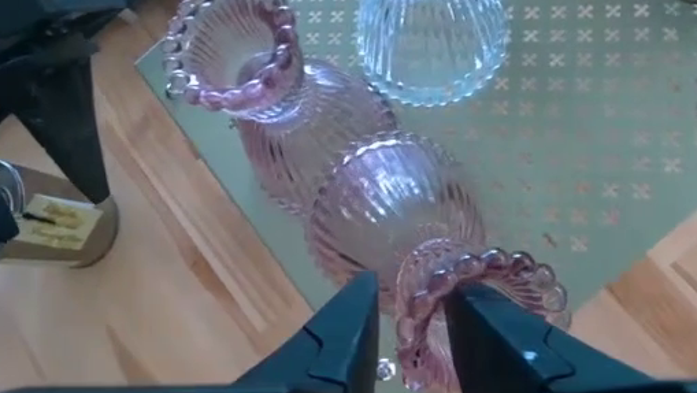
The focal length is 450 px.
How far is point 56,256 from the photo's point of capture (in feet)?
1.192

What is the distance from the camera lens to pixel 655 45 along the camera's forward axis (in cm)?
17.8

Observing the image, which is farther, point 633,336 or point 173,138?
point 173,138

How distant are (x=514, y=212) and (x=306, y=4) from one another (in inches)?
5.59

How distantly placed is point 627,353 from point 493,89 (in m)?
0.223

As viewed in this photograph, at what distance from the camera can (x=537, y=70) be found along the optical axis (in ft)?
0.619

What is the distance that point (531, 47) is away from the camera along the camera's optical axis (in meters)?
0.191

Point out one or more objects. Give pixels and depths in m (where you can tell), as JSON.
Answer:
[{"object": "pink glass holder", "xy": [401, 218]}, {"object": "clear ribbed glass holder", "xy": [430, 26]}, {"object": "perforated board", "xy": [642, 128], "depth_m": 0.173}]

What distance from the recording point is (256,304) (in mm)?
361

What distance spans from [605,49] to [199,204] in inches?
12.71

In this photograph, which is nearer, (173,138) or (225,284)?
(225,284)

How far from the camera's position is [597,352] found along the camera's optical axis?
62 mm

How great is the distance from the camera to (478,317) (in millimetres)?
78

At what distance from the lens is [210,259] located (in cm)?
37.9

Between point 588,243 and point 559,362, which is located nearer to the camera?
point 559,362

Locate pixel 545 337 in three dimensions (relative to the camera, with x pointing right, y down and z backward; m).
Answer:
(0.031, 0.022, -0.068)

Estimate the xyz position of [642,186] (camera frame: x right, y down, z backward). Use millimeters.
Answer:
(118, -4, -169)

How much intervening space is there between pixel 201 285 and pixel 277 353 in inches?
13.15
